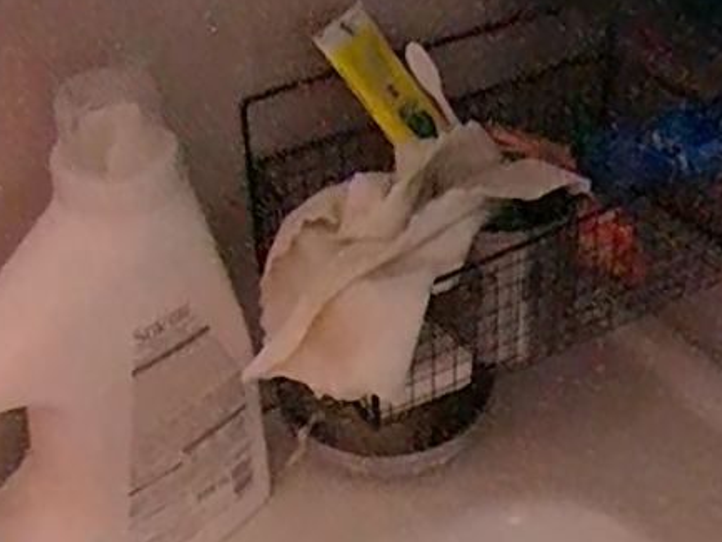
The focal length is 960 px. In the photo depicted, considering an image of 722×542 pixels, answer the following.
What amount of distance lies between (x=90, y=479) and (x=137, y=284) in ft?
0.38

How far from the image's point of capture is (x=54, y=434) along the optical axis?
47.5 centimetres

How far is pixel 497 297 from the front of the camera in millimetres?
506

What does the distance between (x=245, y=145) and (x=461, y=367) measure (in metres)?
0.18

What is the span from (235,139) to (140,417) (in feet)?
0.54

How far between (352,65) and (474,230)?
4.42 inches

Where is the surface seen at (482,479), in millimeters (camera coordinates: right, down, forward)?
(72, 124, 585)

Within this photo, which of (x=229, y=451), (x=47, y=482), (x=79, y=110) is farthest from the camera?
(x=229, y=451)

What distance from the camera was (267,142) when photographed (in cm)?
56.9

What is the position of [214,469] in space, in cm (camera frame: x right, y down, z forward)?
(-8.4, 11.3, 55.1)

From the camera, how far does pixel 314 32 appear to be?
1.768ft

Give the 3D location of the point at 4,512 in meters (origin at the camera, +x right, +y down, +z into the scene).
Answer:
(-0.183, 0.124, 0.491)

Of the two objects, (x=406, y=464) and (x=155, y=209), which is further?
(x=406, y=464)

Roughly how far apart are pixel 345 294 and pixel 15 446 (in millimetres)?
180

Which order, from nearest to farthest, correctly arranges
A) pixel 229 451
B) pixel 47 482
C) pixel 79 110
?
pixel 79 110 < pixel 47 482 < pixel 229 451

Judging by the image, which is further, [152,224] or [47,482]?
[47,482]

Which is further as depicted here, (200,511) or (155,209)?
(200,511)

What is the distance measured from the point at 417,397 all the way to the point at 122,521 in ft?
0.57

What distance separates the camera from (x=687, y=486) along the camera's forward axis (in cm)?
59.6

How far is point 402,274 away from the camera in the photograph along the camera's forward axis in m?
0.47

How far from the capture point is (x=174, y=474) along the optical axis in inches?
20.84

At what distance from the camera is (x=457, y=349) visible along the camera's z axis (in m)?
0.51

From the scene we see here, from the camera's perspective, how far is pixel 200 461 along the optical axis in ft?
1.77
